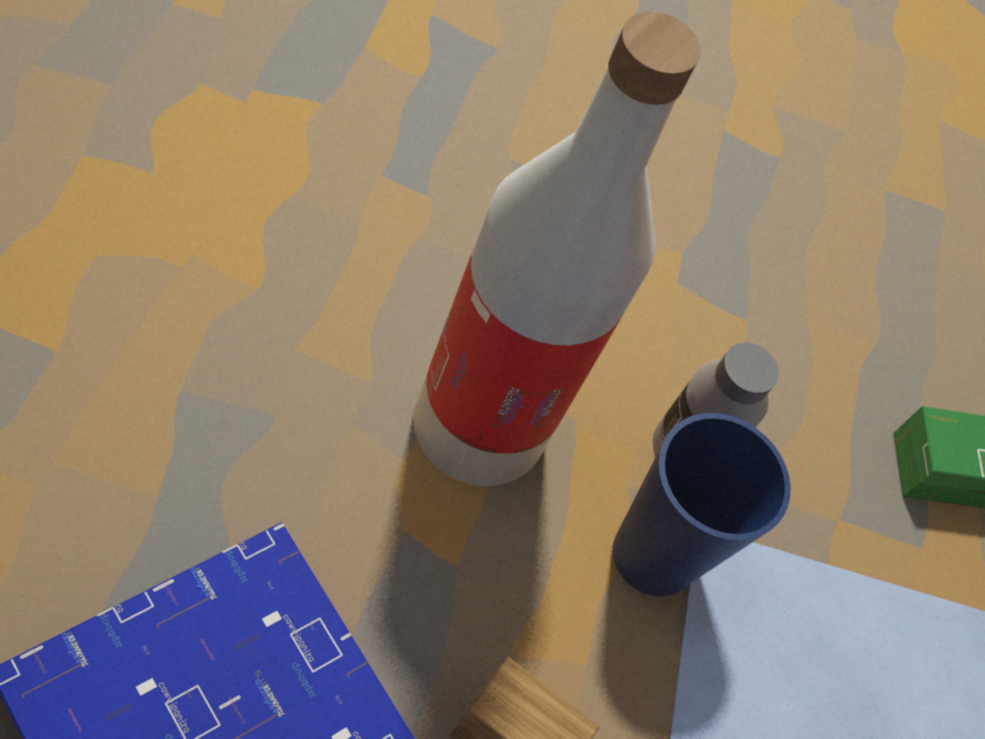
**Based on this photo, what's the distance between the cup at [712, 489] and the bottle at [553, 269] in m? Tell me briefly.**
Straight line: 0.193 meters.

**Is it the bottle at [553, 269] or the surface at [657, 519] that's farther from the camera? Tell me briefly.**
The surface at [657, 519] is further away.

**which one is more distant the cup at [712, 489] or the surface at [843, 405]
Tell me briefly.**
That's the surface at [843, 405].

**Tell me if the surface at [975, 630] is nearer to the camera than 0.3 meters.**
No.

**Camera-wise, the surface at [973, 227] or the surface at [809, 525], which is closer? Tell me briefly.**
The surface at [809, 525] is the nearer one.

